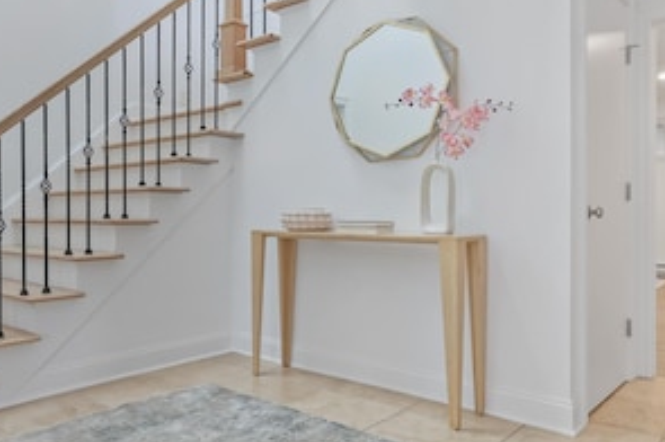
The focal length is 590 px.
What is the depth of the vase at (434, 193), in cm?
278.3
